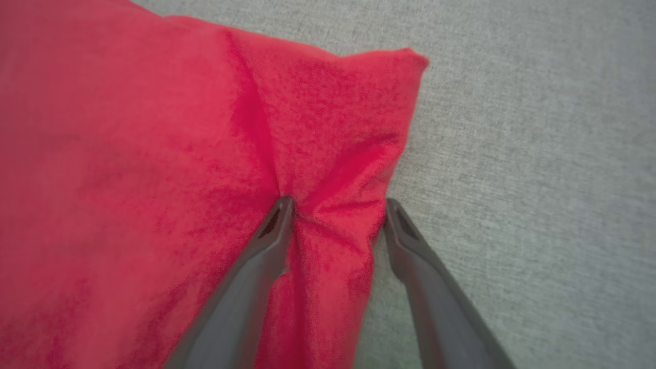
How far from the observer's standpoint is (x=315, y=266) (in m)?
0.090

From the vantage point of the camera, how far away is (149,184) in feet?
0.337

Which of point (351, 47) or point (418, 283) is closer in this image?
point (418, 283)

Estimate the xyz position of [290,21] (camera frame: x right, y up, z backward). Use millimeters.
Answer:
(-19, 83, -129)

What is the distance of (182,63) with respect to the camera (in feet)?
0.373

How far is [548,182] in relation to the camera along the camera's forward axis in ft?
0.316

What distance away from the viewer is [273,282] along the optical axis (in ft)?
0.293

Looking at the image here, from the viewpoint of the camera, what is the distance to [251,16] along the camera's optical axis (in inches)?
5.21

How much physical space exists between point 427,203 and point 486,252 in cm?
2.7

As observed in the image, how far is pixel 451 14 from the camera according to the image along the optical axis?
126 millimetres

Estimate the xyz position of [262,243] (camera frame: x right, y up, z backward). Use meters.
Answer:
(-0.021, -0.019, -0.081)

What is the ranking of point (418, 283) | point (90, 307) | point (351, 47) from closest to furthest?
point (418, 283)
point (90, 307)
point (351, 47)

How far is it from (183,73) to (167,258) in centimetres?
8.0

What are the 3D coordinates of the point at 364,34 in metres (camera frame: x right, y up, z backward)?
(0.018, 0.074, -0.123)

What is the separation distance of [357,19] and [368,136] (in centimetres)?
7.2

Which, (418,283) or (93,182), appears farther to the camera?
(93,182)

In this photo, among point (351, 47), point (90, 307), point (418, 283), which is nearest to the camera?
point (418, 283)

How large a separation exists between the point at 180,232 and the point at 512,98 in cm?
14.9

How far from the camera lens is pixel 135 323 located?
0.088 meters

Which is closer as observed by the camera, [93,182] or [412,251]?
[412,251]

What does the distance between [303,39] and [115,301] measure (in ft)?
0.451

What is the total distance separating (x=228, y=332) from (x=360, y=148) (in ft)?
0.235

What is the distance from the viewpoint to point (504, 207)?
95 millimetres
